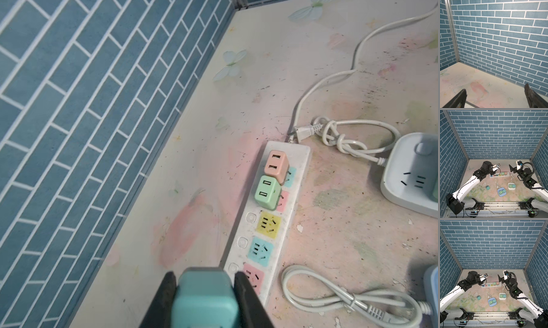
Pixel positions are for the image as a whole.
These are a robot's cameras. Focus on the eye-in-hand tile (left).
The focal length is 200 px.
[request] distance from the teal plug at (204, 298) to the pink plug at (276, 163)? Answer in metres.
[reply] 0.283 m
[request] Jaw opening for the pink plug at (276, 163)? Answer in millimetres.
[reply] 38 mm
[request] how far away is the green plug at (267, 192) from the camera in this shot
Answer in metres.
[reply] 0.316 m
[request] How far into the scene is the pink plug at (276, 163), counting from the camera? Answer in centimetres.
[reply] 32.7 cm
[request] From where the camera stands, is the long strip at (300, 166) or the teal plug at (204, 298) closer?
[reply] the teal plug
